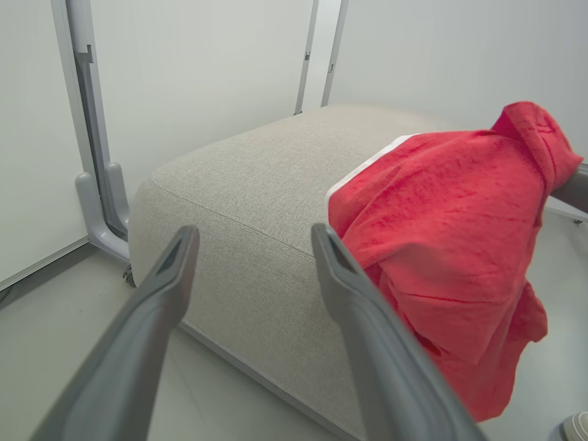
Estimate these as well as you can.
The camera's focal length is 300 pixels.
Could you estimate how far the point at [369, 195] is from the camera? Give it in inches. 8.8 inches
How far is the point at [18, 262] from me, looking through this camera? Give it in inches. 22.2 inches
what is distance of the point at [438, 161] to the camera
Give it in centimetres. 20.0 centimetres
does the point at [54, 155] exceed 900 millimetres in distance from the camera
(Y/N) N
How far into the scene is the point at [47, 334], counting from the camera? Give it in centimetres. 55.9 centimetres
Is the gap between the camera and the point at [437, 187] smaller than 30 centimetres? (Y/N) Y
